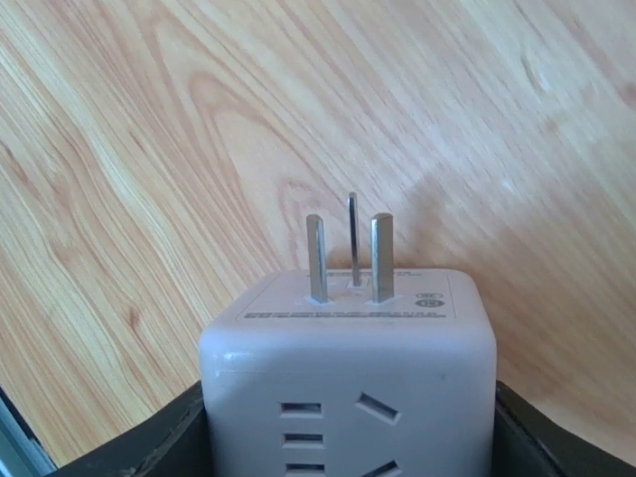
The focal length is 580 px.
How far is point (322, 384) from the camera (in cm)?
10.1
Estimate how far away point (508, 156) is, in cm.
14.2
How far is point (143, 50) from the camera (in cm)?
17.7
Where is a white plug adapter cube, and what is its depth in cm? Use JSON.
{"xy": [349, 367], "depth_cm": 10.0}
